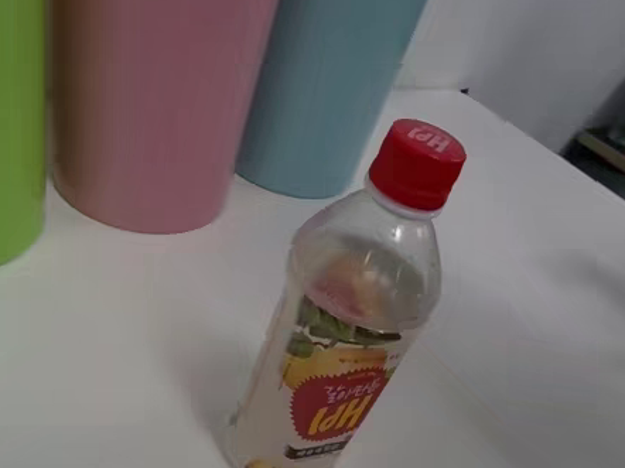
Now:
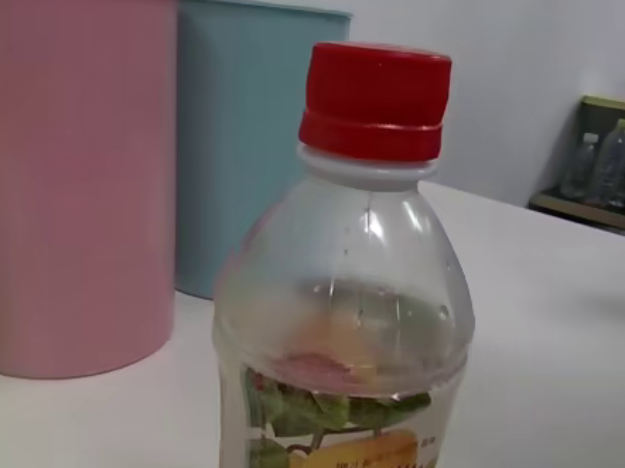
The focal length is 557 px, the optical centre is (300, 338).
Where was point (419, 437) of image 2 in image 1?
[389, 354]
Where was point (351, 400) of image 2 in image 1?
[356, 327]
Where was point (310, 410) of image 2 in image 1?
[333, 326]
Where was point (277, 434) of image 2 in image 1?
[311, 333]
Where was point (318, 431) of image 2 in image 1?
[334, 339]
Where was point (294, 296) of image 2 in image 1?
[342, 264]
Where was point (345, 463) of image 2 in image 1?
[344, 358]
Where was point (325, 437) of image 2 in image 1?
[338, 343]
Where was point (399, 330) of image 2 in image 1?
[393, 297]
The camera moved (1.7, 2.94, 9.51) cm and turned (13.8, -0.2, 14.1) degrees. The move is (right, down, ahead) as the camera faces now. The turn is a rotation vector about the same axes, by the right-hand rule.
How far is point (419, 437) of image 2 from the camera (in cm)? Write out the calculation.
In image 1: (389, 354)
Lens distortion: small
With the camera's turn undone = (389, 354) rotated by (-13.8, 0.2, -14.1) degrees = (412, 467)
Parallax in y = 467 - 437 = 30 px
Pixels from centre = 467 - 338 = 129 px
Depth = (focal length · move down - pixels from centre · move ahead) / parallax = (557 · 2.94 - 129 · 9.51) / 30 = (1637.58 - 1226.79) / 30 = 410.79 / 30 = 13.7 cm
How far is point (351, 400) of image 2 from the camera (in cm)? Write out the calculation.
In image 1: (356, 327)
Lens distortion: small
With the camera's turn undone = (356, 327) rotated by (-13.8, 0.2, -14.1) degrees = (371, 448)
Parallax in y = 448 - 400 = 48 px
Pixels from centre = 448 - 338 = 110 px
Depth = (focal length · move down - pixels from centre · move ahead) / parallax = (557 · 2.94 - 110 · 9.51) / 48 = (1637.58 - 1046.1) / 48 = 591.48 / 48 = 12.3 cm
